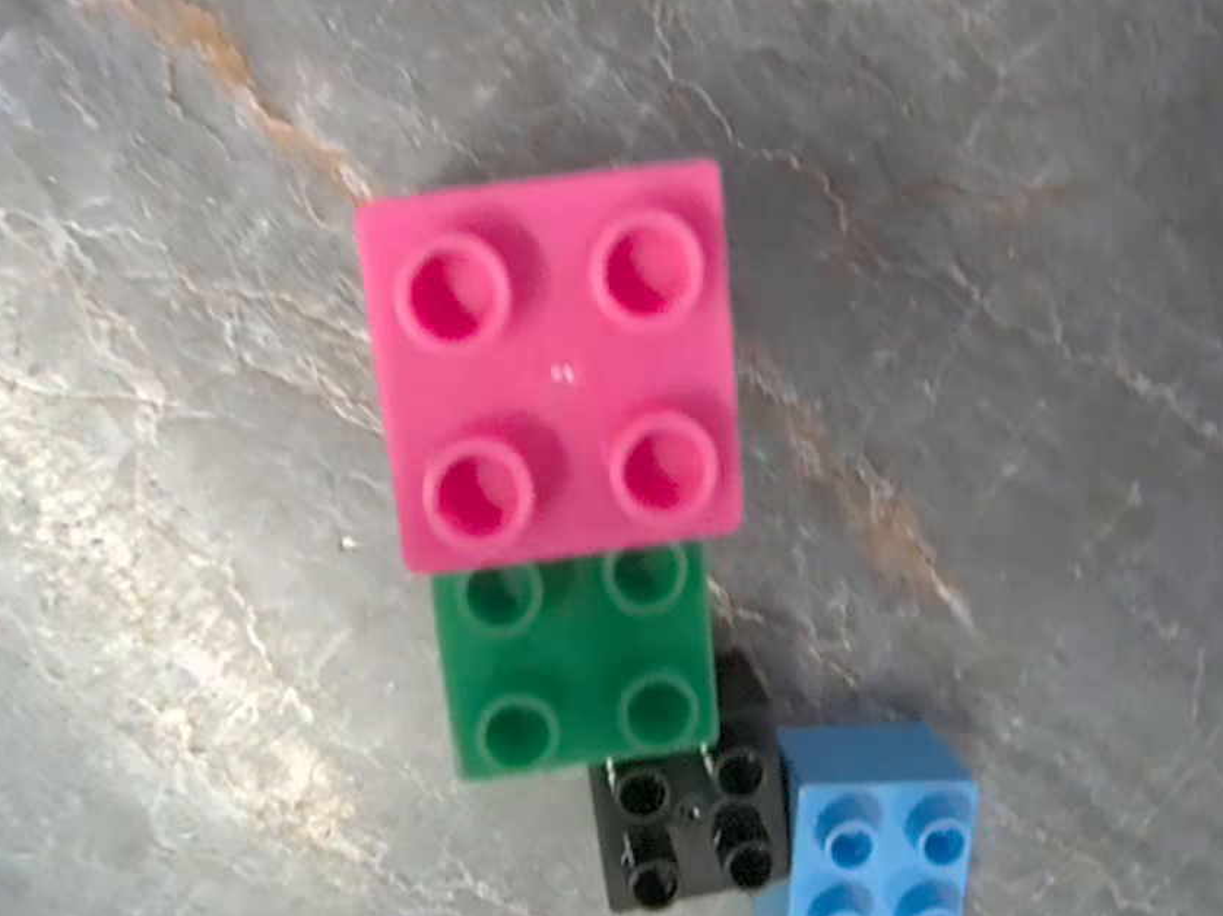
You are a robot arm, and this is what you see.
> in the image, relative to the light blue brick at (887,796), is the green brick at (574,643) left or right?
left
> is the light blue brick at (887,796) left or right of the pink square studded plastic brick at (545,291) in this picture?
right
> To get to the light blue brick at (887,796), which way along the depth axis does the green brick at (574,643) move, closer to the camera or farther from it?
farther
